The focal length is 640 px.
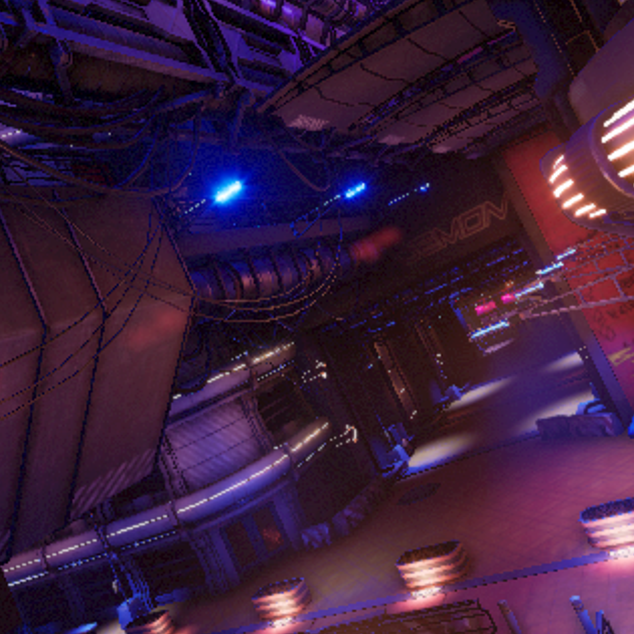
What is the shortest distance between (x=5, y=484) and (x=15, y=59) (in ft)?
23.8

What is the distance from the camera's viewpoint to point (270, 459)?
3018cm

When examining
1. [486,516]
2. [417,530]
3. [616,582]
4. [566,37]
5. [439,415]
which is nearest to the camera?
[566,37]

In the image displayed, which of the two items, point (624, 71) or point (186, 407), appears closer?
point (624, 71)

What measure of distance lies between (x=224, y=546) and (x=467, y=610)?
52.1ft

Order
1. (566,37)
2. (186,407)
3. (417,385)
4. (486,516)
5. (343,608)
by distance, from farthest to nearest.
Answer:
1. (417,385)
2. (186,407)
3. (486,516)
4. (343,608)
5. (566,37)

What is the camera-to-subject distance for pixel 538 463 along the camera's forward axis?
28.1 metres

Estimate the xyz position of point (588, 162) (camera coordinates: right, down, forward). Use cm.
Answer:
(229, -133, 553)

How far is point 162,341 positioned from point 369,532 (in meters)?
18.2

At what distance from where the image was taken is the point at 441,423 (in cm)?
4292

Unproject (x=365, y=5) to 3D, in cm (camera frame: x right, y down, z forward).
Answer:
(165, -1100, 2217)

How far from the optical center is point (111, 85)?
10.7 m

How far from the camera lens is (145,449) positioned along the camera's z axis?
605 inches

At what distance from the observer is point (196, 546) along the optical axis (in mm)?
29966

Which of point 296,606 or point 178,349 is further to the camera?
point 296,606

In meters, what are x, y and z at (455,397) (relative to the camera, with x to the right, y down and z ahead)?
(10.15, 5.86, 48.98)

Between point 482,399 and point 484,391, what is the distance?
2506 mm

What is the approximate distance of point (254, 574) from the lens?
30.3 metres

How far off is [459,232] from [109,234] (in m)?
20.7

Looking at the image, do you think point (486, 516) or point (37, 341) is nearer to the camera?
point (37, 341)

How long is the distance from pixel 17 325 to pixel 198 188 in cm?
3029

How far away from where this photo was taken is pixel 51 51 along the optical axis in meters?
8.53

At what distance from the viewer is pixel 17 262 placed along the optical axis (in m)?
10.8
